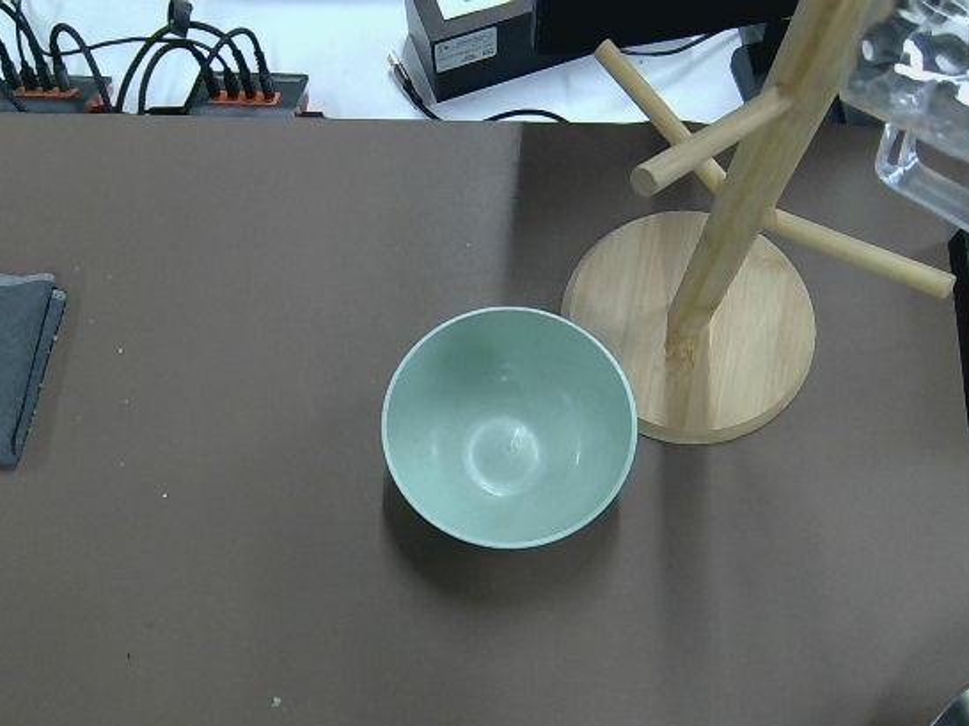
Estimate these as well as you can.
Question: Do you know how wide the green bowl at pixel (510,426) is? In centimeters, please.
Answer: 13.3 cm

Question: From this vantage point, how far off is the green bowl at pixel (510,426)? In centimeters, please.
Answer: 48.0 cm

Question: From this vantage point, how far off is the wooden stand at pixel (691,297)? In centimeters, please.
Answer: 44.5 cm

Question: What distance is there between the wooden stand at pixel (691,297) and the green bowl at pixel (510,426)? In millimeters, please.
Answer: 124 mm

